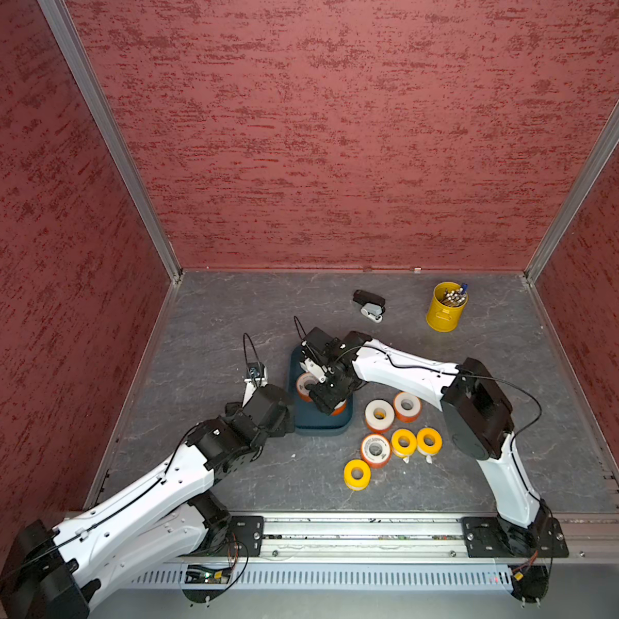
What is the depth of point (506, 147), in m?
0.940
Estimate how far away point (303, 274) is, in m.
1.237
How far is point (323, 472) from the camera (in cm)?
84.0
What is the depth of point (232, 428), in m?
0.612
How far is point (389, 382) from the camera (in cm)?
62.7
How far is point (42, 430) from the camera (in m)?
0.714
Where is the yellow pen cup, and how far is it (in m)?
(449, 299), 0.944 m
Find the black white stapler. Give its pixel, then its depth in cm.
(372, 308), 109.8 cm
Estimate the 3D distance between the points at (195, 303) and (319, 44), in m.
0.767
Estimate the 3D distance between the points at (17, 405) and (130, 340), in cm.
37.6
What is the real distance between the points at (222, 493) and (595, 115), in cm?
121.1
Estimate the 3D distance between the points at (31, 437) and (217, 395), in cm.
37.4
